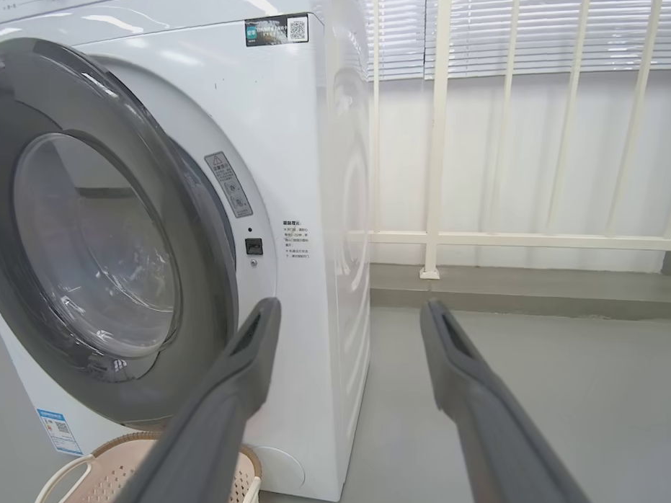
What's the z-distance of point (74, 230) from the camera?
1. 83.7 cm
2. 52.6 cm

2

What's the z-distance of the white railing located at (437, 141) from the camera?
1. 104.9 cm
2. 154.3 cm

1

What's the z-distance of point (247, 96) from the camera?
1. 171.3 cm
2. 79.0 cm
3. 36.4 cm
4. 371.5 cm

3

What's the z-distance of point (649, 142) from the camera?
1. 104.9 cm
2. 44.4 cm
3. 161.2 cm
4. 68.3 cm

1

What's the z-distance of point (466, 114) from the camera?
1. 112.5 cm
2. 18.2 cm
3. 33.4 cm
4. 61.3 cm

1

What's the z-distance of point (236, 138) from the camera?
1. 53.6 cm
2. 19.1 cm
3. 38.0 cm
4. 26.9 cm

3

